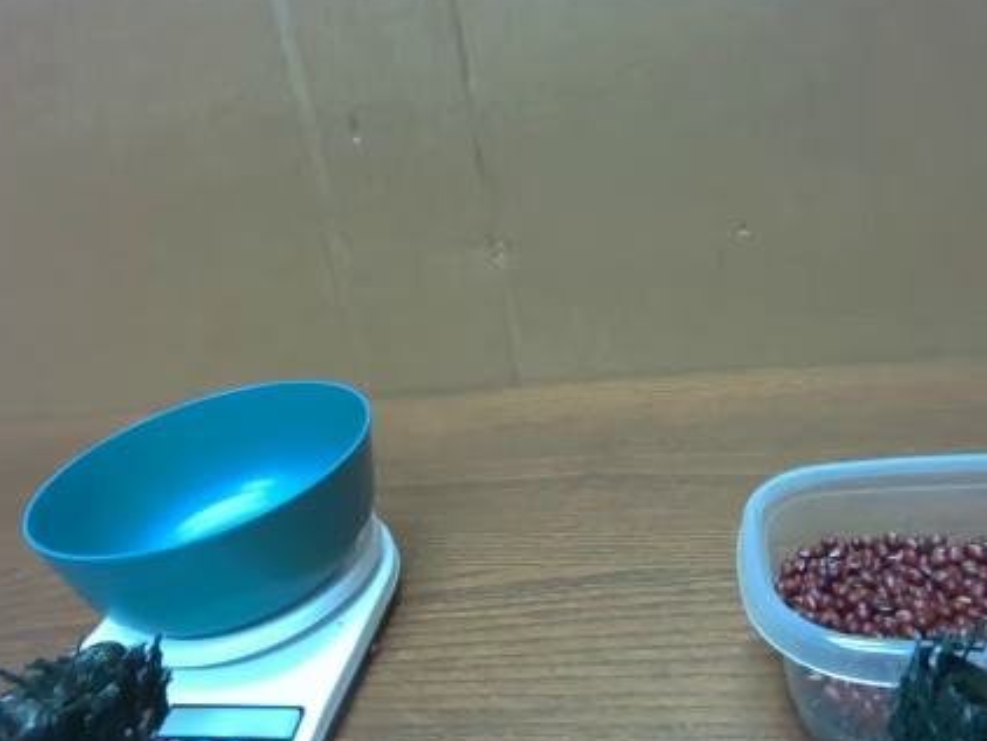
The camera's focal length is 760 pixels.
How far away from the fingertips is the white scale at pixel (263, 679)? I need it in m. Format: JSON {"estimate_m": 0.288}
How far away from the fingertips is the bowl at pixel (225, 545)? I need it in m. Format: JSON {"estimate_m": 0.251}
